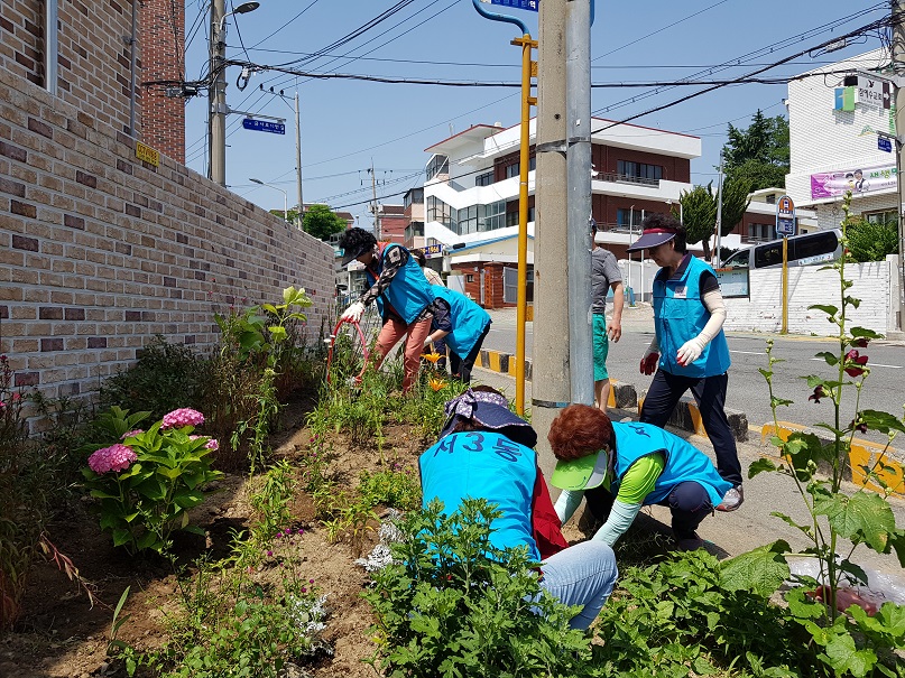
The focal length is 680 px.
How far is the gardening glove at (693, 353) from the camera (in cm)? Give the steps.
Edges: (677, 364), (702, 340)
Physical span ≈ 17.3 cm
Span in pixels = √((702 − 677)² + (364 − 340)²) = 35 px
Distance from the camera = focal length × physical span ÷ span in pixels = 680 × 17.3 ÷ 35 = 336.1 cm
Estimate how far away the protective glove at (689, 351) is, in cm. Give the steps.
Edges: (677, 363), (702, 342)
Physical span ≈ 16.7 cm
Span in pixels = √((702 − 677)² + (363 − 342)²) = 33 px
Distance from the camera = focal length × physical span ÷ span in pixels = 680 × 16.7 ÷ 33 = 344.1 cm
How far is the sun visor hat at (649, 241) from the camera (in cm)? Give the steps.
Edges: (630, 246), (675, 237)
Physical span ≈ 24.0 cm
Span in pixels = √((675 − 630)² + (246 − 237)²) = 46 px
Distance from the camera = focal length × physical span ÷ span in pixels = 680 × 24.0 ÷ 46 = 354.8 cm
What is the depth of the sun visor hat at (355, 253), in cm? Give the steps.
Edges: (341, 259), (373, 244)
Physical span ≈ 24.7 cm
Span in pixels = √((373 − 341)² + (259 − 244)²) = 35 px
Distance from the camera = focal length × physical span ÷ span in pixels = 680 × 24.7 ÷ 35 = 479.9 cm
